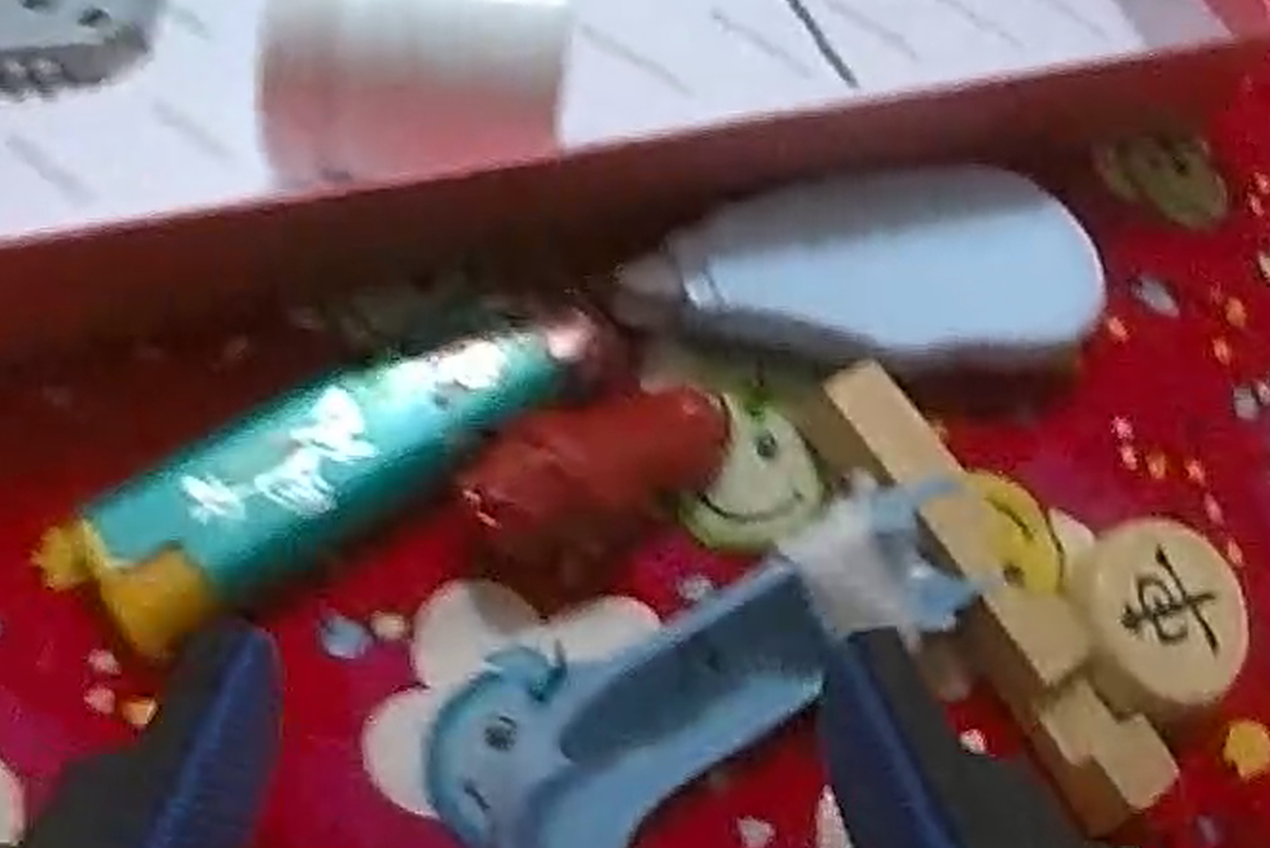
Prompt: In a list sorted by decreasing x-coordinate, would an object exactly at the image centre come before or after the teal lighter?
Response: before

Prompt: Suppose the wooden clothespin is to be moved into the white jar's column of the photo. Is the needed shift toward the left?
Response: yes

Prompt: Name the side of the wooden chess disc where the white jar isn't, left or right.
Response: right

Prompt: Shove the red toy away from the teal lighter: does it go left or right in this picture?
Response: right

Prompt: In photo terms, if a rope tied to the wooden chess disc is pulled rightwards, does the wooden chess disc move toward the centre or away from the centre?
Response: away from the centre

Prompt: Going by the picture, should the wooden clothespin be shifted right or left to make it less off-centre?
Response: left

